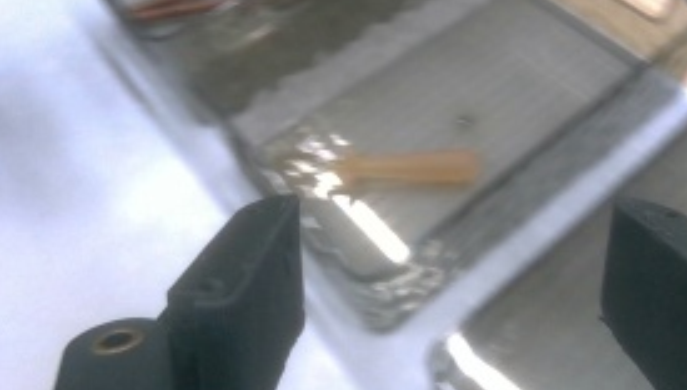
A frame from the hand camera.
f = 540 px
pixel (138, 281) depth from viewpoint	0.318 m
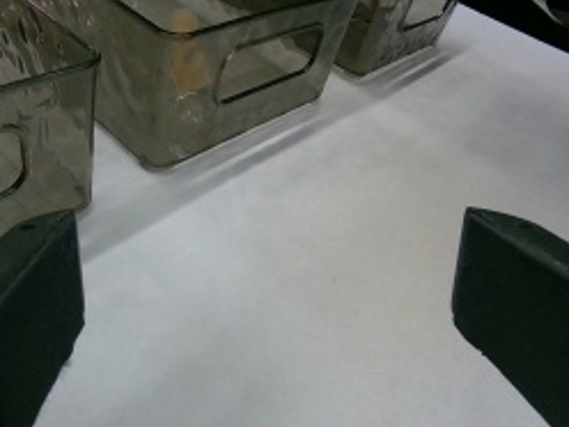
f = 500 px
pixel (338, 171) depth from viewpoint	0.292 m
